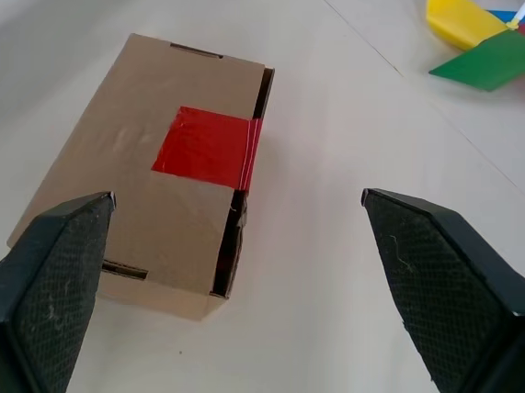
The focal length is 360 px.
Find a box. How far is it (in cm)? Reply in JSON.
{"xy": [166, 135], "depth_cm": 18.8}
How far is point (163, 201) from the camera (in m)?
0.166
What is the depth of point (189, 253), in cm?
15.2
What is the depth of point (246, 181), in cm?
17.5
